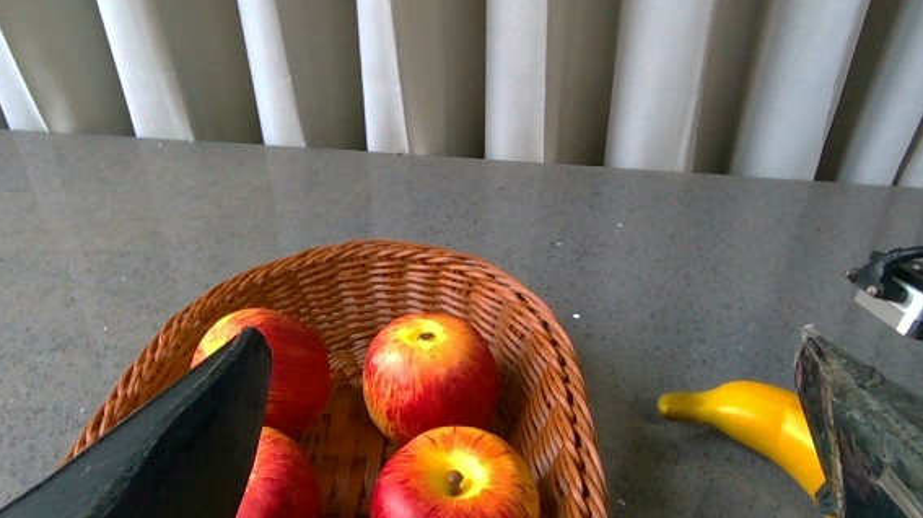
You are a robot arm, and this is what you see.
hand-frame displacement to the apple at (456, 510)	Left by 1.3 cm; down by 15.5 cm; forward by 8.2 cm
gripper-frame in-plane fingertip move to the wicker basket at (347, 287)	Left by 8.7 cm; down by 18.5 cm
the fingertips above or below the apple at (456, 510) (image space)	Above
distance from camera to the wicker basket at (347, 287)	42.6 cm
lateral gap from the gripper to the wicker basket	Left by 8.7 cm
